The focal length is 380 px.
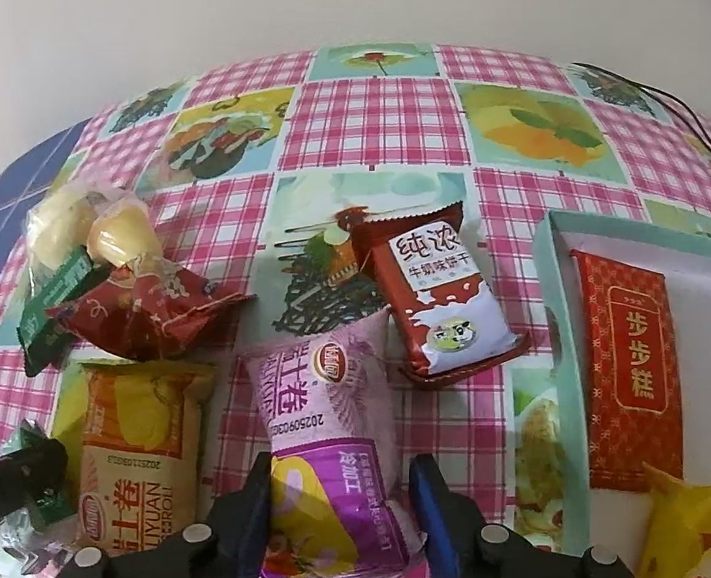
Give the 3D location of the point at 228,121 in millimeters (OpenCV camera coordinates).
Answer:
(-102, -145, 284)

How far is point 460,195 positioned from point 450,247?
6.5 centimetres

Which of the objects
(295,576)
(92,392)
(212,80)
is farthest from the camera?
(212,80)

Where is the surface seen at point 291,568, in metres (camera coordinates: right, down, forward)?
(-0.018, 0.078, 0.084)

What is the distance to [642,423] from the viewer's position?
0.391 feet

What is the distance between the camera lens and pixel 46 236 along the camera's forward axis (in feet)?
0.632

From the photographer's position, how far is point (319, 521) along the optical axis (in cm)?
8.6

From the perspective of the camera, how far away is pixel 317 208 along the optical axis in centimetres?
21.6

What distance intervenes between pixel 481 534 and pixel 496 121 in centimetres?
26.4

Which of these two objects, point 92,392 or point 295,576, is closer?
point 295,576

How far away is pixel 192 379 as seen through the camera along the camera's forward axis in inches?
5.70

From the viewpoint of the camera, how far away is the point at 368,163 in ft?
0.760

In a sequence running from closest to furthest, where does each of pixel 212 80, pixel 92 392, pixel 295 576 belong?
pixel 295 576 → pixel 92 392 → pixel 212 80

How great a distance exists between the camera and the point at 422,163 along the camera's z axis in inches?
8.95

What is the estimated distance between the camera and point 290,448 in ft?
0.329

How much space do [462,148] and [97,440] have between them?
0.832ft

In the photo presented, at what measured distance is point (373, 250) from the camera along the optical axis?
0.541 ft

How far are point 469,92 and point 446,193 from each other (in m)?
0.130

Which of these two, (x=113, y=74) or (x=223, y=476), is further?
(x=113, y=74)

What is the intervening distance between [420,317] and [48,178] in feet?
1.513

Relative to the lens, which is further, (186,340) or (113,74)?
(113,74)

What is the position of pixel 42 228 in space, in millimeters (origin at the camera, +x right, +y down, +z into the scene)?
(-211, -55, 192)

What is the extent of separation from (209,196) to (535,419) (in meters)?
0.230
